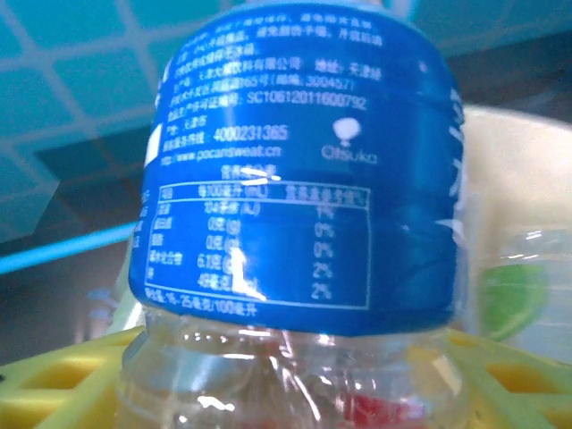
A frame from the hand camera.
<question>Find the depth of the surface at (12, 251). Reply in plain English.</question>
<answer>The surface at (12, 251) appears at a camera distance of 22.6cm.</answer>
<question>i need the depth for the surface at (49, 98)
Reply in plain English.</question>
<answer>Looking through the camera, the surface at (49, 98) is about 14.7cm away.</answer>
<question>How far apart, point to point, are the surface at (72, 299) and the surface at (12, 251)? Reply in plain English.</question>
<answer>distance from the surface at (72, 299) to the surface at (12, 251) is roughly 5.0cm</answer>
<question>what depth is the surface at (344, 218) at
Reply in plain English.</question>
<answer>Along the camera's viewing axis, the surface at (344, 218) is 6.1cm out.</answer>
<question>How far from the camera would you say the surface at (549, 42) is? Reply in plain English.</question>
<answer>Looking through the camera, the surface at (549, 42) is about 21.0cm away.</answer>
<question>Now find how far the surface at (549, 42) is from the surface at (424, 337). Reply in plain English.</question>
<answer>The surface at (549, 42) lies at a distance from the surface at (424, 337) of about 23.3cm.</answer>
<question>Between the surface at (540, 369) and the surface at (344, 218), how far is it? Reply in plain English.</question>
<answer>The distance from the surface at (344, 218) to the surface at (540, 369) is 5.0cm.</answer>
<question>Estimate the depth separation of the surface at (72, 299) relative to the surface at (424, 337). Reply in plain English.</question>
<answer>The camera's distance to the surface at (72, 299) is greater than its distance to the surface at (424, 337) by 17.7cm.</answer>
